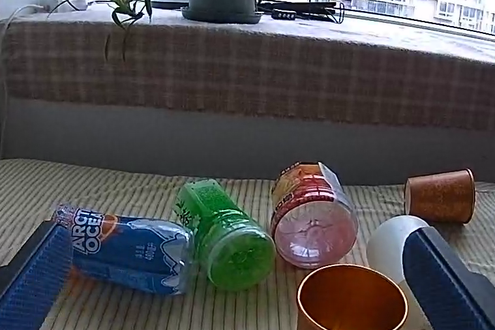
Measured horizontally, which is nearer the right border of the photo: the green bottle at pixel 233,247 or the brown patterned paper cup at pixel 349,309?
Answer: the brown patterned paper cup
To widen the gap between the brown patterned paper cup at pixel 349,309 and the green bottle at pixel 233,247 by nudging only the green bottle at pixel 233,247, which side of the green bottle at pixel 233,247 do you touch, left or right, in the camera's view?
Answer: right
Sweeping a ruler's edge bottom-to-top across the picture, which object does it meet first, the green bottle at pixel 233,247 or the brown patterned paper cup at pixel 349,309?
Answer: the brown patterned paper cup
